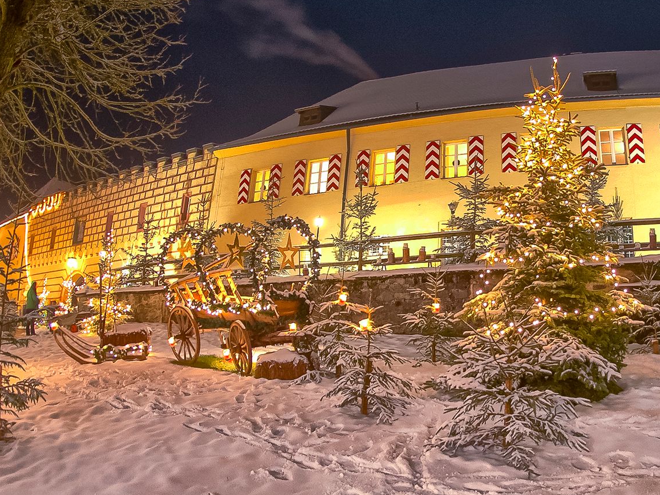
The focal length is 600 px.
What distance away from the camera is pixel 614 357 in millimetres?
6627

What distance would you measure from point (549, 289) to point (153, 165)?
22.6 m

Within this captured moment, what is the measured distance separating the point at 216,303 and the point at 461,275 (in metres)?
4.60

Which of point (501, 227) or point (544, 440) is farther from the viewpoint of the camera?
point (501, 227)

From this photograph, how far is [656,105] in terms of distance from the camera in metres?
16.7

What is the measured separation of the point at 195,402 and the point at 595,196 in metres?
9.36

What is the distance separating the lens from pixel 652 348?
8.49 m

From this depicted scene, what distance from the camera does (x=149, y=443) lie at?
554 cm

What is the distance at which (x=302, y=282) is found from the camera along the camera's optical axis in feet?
42.3

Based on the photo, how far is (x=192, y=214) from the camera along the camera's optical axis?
2374 centimetres

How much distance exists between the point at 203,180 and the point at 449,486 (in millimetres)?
20863

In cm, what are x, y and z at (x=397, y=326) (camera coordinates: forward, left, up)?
(1231, -142, -161)

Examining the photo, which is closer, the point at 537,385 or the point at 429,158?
the point at 537,385

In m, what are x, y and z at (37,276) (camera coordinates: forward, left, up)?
(32.95, 14.60, -1.39)

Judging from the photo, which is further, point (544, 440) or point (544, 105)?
point (544, 105)

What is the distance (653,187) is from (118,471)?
1598cm

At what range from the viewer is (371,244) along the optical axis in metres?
15.6

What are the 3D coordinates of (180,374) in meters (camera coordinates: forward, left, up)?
(9.07, 2.08, -1.81)

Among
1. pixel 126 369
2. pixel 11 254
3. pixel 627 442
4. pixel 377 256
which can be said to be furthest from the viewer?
pixel 377 256

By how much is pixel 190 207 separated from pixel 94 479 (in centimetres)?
1979

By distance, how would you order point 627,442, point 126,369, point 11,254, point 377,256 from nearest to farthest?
point 627,442, point 11,254, point 126,369, point 377,256

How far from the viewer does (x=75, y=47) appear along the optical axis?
36.1 ft

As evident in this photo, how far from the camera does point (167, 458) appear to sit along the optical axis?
5.09m
